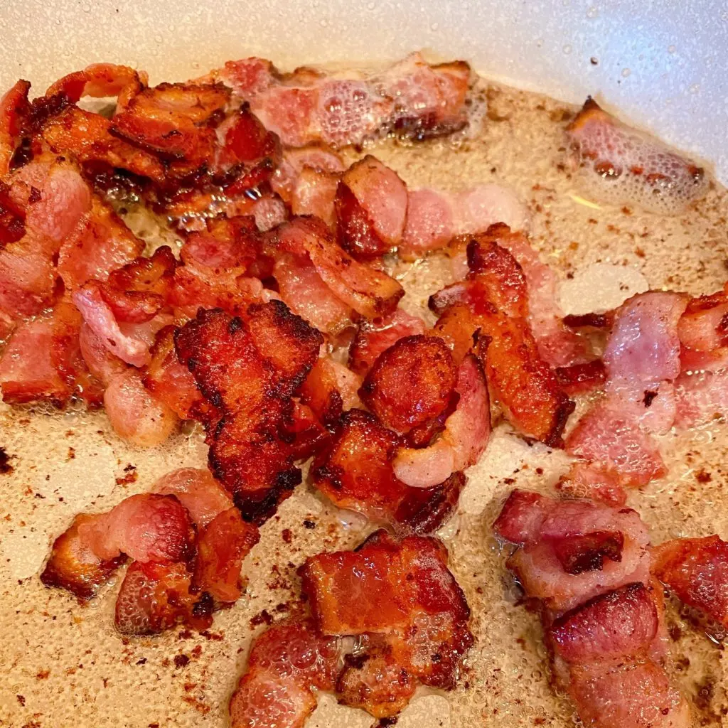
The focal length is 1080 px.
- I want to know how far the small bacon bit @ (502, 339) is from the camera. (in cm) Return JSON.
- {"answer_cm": 23.1}
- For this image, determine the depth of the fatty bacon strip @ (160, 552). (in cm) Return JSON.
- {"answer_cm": 21.0}
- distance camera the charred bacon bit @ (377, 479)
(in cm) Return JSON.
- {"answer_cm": 22.1}
